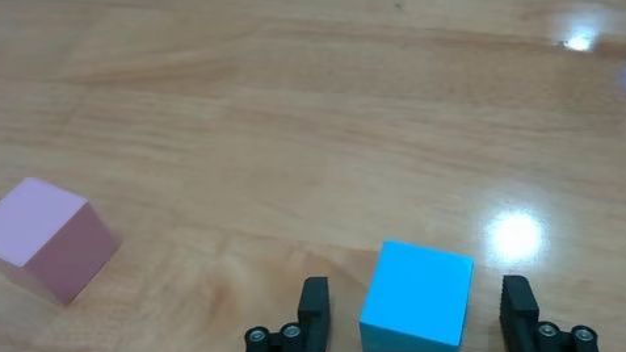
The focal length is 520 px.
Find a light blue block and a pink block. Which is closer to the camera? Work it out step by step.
Light blue block: pixel (414, 313), depth ≈ 15.1 cm
Pink block: pixel (49, 241), depth ≈ 17.3 cm
Comparison: 15.1 < 17.3
Closer to the camera: light blue block
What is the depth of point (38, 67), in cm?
28.8
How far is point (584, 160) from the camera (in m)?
0.227
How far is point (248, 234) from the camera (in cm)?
20.8
